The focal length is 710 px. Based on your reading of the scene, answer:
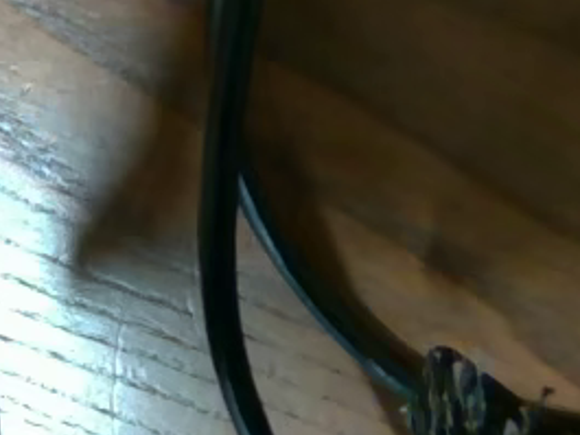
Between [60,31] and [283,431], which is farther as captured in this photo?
[283,431]

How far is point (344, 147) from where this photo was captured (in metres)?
0.111

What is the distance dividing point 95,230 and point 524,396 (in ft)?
0.252

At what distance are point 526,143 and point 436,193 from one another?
1.5cm

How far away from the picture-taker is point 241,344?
0.118 m

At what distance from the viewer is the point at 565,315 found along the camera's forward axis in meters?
0.124

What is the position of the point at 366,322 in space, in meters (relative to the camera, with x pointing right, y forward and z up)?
(0.012, 0.121, -0.017)

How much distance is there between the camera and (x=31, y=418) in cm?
12.2

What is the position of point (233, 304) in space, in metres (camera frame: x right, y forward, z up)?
(-0.009, 0.115, -0.014)

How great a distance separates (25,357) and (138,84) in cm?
5.1

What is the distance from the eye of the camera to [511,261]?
0.120 meters

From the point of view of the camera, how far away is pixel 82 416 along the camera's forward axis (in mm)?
122

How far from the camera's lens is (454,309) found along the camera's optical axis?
121 millimetres

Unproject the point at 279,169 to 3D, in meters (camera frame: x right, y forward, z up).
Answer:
(-0.002, 0.111, 0.008)

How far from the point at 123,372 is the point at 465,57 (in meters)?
0.075

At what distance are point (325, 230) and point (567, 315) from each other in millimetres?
42

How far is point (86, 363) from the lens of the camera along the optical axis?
11.9 cm

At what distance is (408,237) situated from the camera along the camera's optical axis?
0.383 feet

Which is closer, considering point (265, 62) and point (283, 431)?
point (265, 62)

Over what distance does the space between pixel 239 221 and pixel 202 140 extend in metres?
0.014
